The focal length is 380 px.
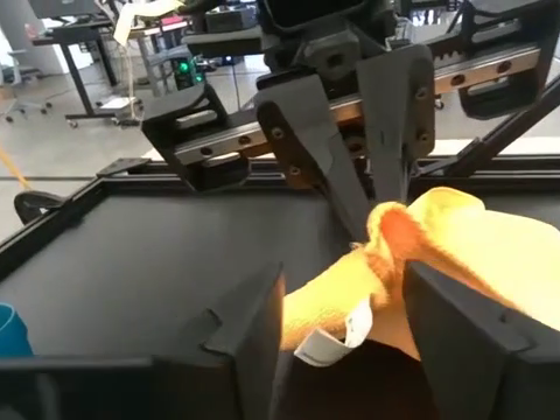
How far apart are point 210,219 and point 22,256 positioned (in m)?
0.220

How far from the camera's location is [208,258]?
1.330ft

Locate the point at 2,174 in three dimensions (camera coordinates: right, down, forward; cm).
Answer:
(-229.2, -29.4, 330.1)

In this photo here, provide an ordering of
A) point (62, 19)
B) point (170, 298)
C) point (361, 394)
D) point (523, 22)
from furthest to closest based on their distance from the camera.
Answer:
point (62, 19) > point (170, 298) > point (361, 394) > point (523, 22)

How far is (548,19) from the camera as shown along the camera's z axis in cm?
14.8

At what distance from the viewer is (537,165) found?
0.456m

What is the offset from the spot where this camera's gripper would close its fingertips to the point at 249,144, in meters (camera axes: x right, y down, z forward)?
(-0.034, -0.052, 0.079)

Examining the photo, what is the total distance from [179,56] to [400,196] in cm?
525.2

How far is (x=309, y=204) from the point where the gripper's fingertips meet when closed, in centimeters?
36.4

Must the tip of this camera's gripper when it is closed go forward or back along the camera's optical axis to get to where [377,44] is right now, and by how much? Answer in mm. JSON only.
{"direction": "forward", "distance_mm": 54}

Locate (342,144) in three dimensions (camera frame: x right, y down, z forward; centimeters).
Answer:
(2.6, -2.8, 15.7)

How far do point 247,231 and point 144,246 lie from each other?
120 mm

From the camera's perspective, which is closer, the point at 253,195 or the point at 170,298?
the point at 170,298

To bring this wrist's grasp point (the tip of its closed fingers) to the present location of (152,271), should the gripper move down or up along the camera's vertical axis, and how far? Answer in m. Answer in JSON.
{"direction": "down", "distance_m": 0.044}

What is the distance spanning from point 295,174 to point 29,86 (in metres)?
6.011

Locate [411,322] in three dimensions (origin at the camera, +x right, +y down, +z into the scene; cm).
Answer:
(3.4, 3.0, 9.6)

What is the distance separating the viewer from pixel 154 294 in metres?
0.368

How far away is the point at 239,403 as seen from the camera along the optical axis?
6.3 cm

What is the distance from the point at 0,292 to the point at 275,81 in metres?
0.401

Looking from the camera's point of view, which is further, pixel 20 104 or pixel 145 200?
pixel 20 104

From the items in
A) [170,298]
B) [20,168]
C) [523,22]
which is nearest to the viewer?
[523,22]

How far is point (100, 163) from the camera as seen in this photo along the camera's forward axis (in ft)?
10.671

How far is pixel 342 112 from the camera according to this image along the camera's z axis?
0.161 metres

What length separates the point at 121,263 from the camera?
423mm

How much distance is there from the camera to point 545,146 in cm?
51.4

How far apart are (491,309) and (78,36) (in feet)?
15.936

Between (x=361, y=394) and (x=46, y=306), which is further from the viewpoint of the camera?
(x=46, y=306)
